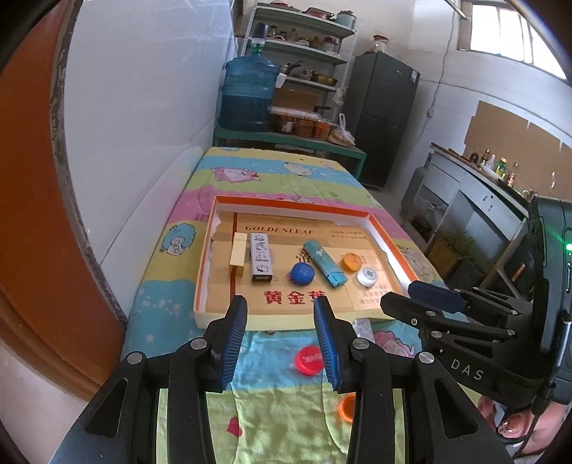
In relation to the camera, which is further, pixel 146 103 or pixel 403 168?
pixel 403 168

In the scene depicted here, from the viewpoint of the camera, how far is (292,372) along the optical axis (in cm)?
18.8

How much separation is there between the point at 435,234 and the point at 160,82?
1.59 metres

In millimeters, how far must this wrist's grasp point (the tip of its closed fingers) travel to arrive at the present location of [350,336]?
54

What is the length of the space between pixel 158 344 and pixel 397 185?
2.59 m

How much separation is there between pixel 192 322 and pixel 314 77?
229.3cm

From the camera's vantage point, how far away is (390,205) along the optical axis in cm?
199.6

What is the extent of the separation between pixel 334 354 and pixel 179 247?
0.27m

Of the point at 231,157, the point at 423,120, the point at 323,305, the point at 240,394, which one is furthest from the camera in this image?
the point at 423,120

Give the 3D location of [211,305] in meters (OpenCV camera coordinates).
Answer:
(-0.078, 0.068, 0.230)

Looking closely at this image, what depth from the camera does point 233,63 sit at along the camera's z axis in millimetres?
743

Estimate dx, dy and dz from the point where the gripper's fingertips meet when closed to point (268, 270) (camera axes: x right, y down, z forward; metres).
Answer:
(-0.016, -0.003, 0.142)

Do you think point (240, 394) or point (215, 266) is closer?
point (240, 394)

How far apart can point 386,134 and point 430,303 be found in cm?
228.7

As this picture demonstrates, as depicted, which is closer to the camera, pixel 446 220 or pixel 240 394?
pixel 240 394

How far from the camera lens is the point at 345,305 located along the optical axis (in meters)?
0.27

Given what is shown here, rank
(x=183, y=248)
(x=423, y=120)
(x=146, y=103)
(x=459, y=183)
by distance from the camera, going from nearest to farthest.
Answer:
1. (x=146, y=103)
2. (x=183, y=248)
3. (x=459, y=183)
4. (x=423, y=120)

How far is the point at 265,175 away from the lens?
55.6cm

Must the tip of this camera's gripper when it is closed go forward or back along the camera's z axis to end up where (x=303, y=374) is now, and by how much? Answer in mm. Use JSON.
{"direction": "forward", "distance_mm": 57}

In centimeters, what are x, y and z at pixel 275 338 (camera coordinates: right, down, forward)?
(-0.6, 9.7, 21.2)

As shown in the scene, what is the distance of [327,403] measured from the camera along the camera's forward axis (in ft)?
0.55

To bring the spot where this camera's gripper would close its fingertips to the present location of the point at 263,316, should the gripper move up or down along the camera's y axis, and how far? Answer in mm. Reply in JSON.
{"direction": "down", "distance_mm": 33}

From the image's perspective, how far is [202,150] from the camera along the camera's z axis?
650 millimetres

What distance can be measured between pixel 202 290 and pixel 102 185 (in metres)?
0.15

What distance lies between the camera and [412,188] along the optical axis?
1.63 meters

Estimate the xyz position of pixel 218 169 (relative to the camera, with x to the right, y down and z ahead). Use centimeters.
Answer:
(-16.8, -19.9, 54.3)

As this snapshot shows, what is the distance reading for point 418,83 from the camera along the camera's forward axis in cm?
160.2
